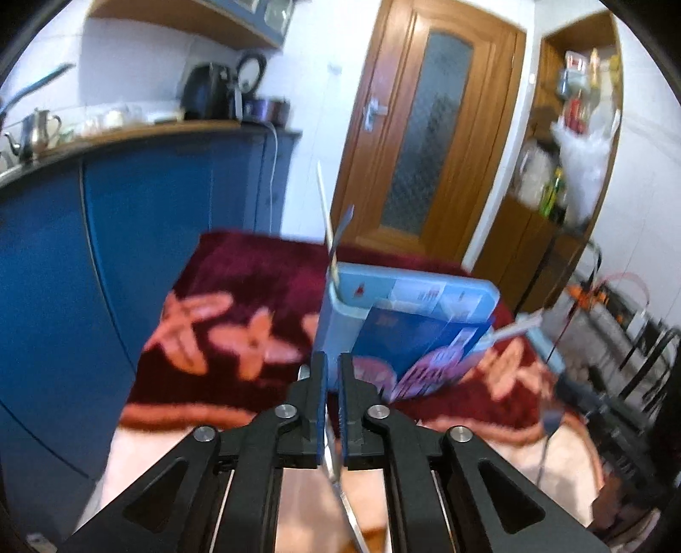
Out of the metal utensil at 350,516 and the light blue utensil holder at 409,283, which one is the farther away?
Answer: The light blue utensil holder.
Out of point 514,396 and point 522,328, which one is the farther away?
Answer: Point 514,396.
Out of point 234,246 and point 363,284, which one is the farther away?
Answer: Point 234,246.
